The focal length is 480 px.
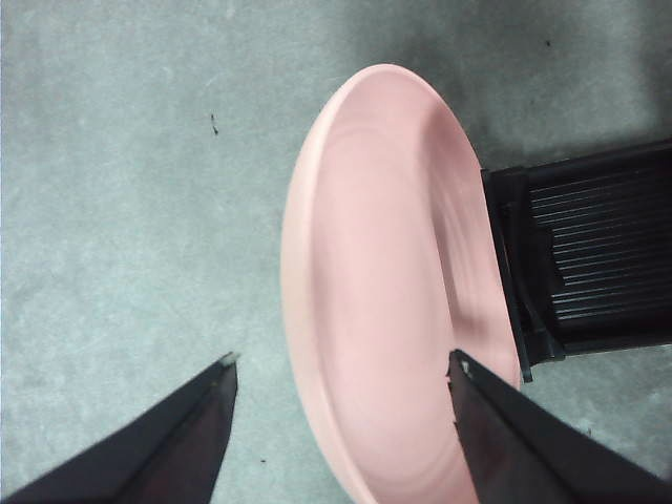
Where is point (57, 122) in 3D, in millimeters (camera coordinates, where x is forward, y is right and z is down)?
(395, -236, -108)

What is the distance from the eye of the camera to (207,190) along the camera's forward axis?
1.179 feet

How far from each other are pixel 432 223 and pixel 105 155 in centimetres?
27.6

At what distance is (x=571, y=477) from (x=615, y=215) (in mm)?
252

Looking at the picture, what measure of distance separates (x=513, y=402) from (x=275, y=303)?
26.5 centimetres

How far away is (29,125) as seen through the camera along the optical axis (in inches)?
15.83

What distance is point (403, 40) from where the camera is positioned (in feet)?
1.052

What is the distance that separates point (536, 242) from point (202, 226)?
0.235 meters

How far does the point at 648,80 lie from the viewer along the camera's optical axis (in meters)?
0.282

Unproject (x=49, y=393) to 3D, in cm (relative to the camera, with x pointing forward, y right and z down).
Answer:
(39.7, -24.4, 11.7)

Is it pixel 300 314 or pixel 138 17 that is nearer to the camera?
pixel 300 314

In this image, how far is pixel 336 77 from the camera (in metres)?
0.333

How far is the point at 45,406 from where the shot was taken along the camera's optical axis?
0.398 m

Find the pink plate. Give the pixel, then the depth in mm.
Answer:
(383, 284), 221 mm

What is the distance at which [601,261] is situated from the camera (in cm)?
28.4

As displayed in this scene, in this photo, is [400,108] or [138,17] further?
[138,17]

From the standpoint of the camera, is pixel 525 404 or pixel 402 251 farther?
pixel 402 251

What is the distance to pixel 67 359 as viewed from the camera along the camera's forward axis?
392mm
